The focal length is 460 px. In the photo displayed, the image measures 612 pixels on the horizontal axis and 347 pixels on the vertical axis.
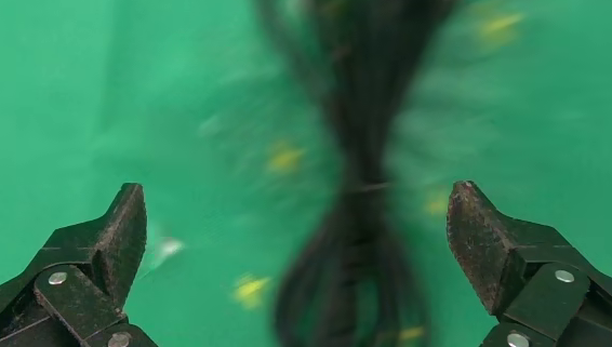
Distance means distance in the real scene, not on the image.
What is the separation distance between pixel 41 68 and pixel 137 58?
0.156 ft

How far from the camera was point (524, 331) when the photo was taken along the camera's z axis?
0.09 m

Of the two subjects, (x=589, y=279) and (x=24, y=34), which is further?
(x=24, y=34)

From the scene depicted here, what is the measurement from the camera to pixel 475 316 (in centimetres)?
23.0

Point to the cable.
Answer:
(355, 266)

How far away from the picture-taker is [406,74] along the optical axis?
0.21m

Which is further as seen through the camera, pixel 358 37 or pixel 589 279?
pixel 358 37

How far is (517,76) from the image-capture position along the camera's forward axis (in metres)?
0.21

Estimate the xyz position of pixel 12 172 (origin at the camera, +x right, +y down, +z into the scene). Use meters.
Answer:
(-0.147, -0.001, 0.218)

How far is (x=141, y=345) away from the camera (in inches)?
3.22

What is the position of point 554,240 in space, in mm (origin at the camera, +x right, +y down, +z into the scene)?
(62, 17, 127)

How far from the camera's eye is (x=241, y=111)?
0.692ft

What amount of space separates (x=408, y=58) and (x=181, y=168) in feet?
0.38

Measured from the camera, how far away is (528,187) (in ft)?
0.72

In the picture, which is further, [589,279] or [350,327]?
[350,327]

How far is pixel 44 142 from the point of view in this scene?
0.705 ft

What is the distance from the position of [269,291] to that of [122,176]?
91mm

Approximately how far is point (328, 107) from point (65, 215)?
14.0 cm
